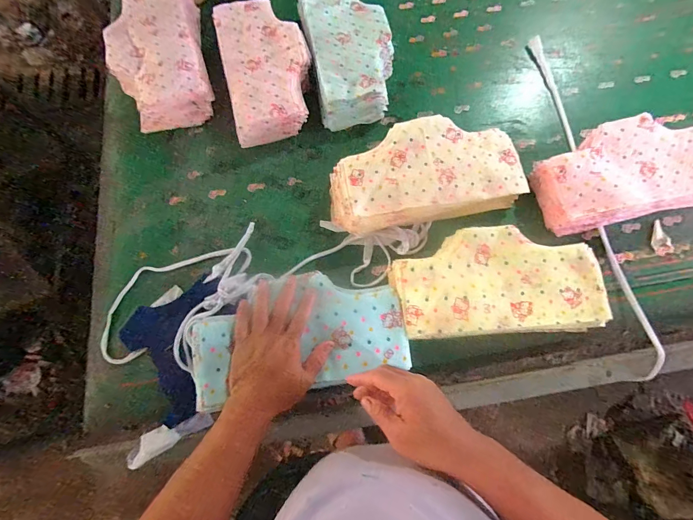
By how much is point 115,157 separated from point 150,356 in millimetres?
435

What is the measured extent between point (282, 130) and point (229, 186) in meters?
0.15

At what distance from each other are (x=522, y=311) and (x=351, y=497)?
13.69 inches

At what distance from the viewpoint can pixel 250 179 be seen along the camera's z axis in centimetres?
68.3

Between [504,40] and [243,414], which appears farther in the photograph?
[504,40]

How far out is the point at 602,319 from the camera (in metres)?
0.53

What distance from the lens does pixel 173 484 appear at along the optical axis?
419 mm

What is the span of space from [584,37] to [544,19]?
9.5 centimetres

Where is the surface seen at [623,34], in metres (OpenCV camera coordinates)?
(0.624, -0.507, 0.766)

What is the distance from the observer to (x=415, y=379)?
16.57 inches

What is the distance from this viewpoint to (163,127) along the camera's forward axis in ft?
2.29

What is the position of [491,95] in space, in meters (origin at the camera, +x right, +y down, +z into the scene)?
(0.308, -0.352, 0.729)

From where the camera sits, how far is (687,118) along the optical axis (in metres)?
0.69

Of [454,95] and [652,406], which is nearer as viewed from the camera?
[454,95]

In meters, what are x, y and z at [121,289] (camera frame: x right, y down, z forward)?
(-0.411, 0.053, 0.637)

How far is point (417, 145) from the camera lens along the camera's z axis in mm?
599

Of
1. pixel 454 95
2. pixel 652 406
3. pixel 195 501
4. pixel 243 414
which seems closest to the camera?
pixel 195 501

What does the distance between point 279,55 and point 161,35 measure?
0.864 ft

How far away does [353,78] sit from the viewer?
66.5 centimetres

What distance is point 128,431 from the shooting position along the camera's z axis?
592mm

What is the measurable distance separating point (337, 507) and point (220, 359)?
26.3 cm

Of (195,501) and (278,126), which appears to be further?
(278,126)

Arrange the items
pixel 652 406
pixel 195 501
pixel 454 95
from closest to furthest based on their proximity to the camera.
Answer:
1. pixel 195 501
2. pixel 454 95
3. pixel 652 406
